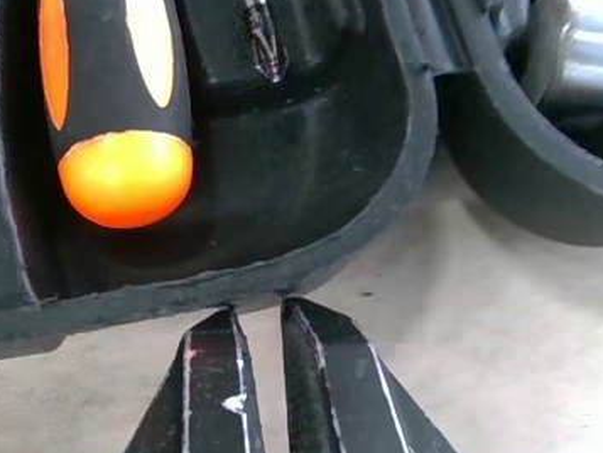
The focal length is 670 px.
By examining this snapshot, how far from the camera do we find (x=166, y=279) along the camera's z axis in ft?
0.38

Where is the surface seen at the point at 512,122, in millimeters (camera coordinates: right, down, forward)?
(33, -16, 113)

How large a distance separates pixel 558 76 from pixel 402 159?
0.04 metres

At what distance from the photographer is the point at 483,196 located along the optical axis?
132 mm

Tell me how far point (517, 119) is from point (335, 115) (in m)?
0.03

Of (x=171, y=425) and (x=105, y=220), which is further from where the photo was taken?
(x=105, y=220)

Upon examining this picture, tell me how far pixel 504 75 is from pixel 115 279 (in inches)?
2.87

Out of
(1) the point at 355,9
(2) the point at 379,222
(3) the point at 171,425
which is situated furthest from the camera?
(1) the point at 355,9

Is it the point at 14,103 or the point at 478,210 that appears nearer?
the point at 14,103

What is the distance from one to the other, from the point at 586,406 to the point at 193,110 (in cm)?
8.6

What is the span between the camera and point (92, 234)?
116 mm

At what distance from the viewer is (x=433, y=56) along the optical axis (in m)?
0.11

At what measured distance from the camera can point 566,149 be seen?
0.373 ft

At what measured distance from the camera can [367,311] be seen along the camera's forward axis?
4.79 inches

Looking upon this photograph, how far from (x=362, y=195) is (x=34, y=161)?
0.06 meters

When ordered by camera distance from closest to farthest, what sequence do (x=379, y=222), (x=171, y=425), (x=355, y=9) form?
1. (x=171, y=425)
2. (x=379, y=222)
3. (x=355, y=9)

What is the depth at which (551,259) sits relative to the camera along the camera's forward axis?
0.13 metres

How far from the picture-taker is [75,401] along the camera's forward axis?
10.9 cm

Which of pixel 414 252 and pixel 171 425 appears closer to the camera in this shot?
pixel 171 425

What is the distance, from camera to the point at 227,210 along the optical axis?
4.80 inches

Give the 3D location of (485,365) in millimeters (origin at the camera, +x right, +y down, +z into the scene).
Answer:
(31, 24, 121)

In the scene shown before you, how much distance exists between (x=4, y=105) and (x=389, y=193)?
6.4 cm

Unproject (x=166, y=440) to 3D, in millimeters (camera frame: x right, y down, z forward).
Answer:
(-14, 22, 66)
